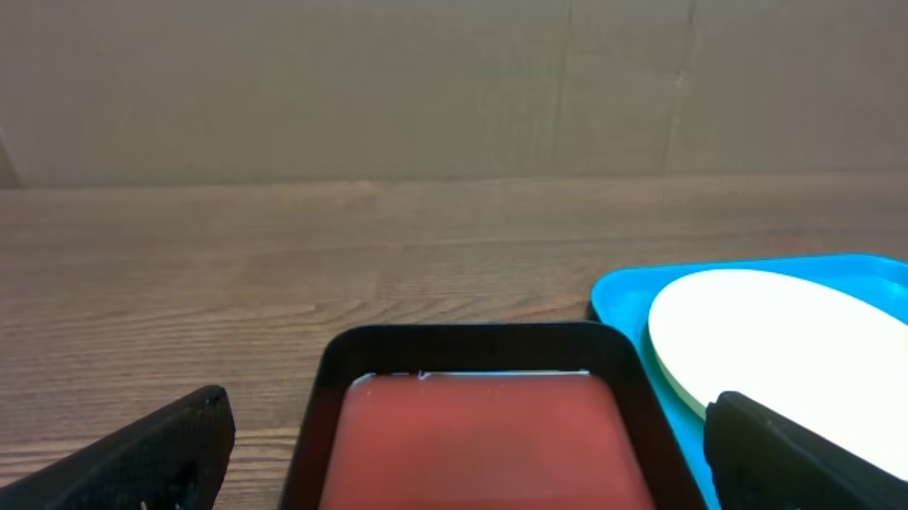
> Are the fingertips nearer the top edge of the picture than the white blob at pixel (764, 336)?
no
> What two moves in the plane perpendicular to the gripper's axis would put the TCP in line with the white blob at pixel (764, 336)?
8.4 inches right / 5.7 inches down
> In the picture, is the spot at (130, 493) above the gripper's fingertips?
no
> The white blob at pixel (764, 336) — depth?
13.9 inches
